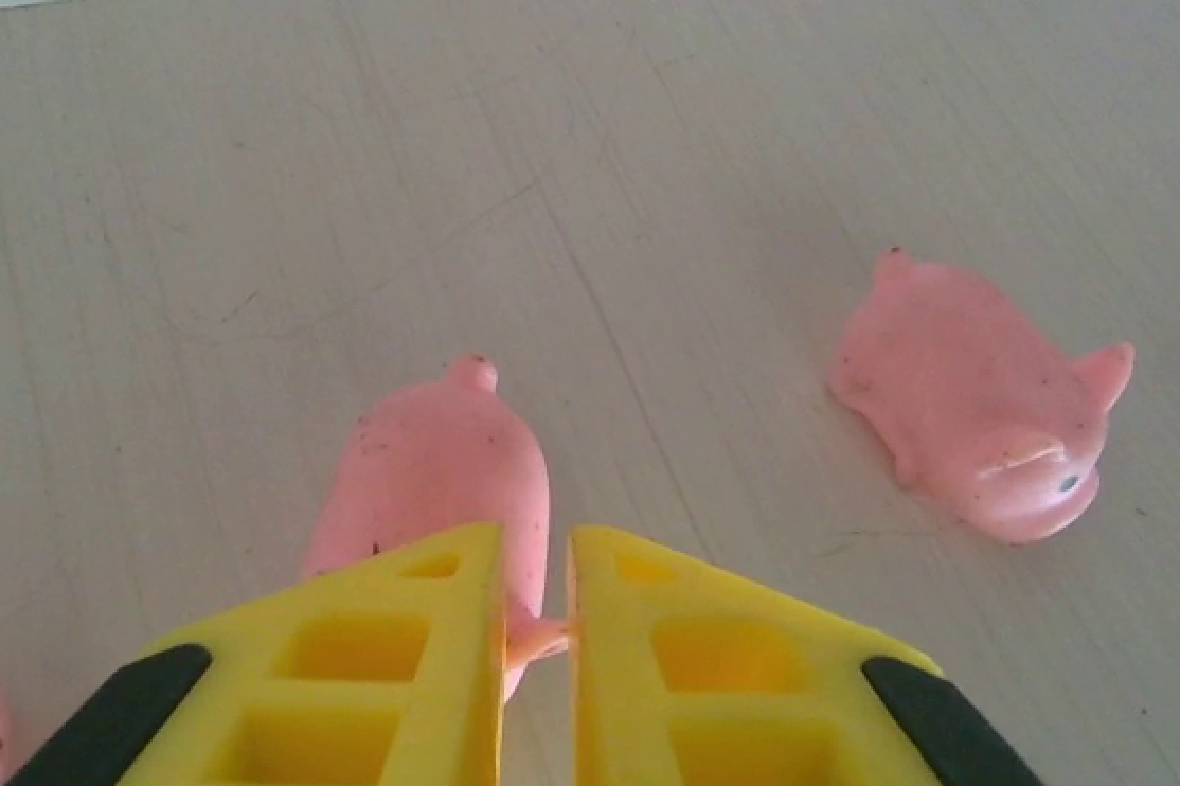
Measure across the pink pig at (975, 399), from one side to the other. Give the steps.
Real span ≈ 3.2 cm
Opposite edges: (931, 497), (1016, 312)
Span in pixels = sqrt((1016 - 931)^2 + (497 - 312)^2) = 204 px
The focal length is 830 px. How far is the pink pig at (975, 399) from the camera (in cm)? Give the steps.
Distance from the camera = focal length * real span / span in pixels = 830 * 3.2 / 204 = 13.0 cm
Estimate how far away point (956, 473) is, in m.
0.13
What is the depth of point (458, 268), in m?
0.14
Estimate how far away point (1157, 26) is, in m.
0.21
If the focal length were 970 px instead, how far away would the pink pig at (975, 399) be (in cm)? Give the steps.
Distance from the camera = focal length * real span / span in pixels = 970 * 3.2 / 204 = 15.2 cm
